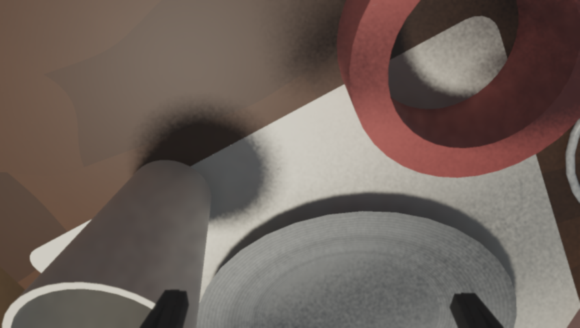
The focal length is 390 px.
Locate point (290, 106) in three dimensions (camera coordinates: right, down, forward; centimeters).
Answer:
(0.0, -3.2, 21.9)

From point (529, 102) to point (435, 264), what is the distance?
5.05 inches

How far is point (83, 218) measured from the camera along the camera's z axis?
0.842 feet

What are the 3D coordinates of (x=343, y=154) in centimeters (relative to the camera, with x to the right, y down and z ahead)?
(3.2, -0.5, 23.4)

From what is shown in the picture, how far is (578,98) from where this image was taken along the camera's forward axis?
16.7cm

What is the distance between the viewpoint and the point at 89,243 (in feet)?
0.519

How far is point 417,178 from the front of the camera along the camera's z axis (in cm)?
24.2

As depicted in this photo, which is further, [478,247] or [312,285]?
[312,285]

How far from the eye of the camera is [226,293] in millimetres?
270

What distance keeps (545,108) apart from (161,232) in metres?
0.176

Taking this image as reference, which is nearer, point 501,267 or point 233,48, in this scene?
point 233,48

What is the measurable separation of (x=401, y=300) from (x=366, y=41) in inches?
8.18

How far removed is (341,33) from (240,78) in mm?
59

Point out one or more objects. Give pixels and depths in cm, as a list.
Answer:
- cup (126,256): 15.3 cm

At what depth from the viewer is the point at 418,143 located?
177mm

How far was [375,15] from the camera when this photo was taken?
150 millimetres

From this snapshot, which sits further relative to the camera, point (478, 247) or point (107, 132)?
point (478, 247)

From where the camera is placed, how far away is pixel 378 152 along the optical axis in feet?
0.765
